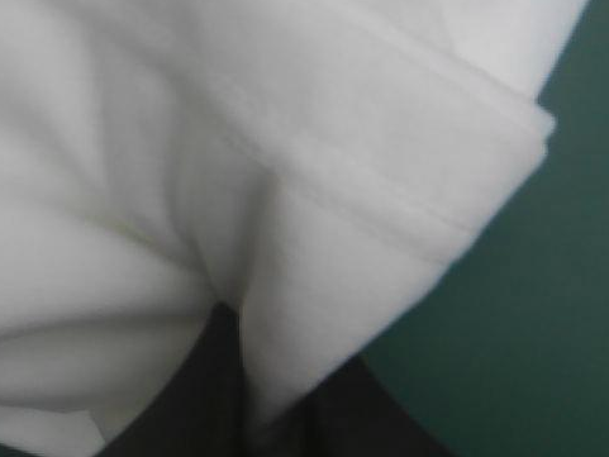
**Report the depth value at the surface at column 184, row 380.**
9.0 cm

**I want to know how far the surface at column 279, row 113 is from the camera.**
10.4 cm

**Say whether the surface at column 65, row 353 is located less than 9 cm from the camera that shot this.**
no

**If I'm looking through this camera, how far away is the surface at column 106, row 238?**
12.4 cm

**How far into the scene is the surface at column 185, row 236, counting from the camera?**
11.9 cm

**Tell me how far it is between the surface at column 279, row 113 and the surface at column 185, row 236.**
3.2 cm

